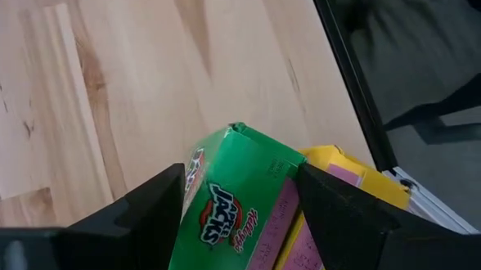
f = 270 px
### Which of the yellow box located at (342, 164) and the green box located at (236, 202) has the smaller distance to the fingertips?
The green box

